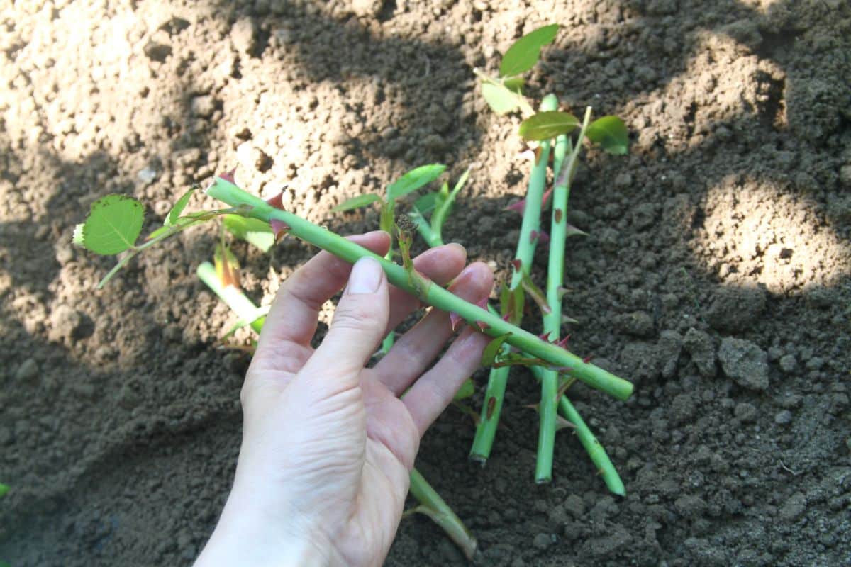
the depth at the green leaf located at (547,125)?
[A] 322 millimetres [B] 663 millimetres
B
Set the gripper width for the green leaf located at (547,125): how wide is it?
15 millimetres
What's the end-to-end length of the green leaf located at (547,125)?
[A] 21 millimetres [B] 35 millimetres
B
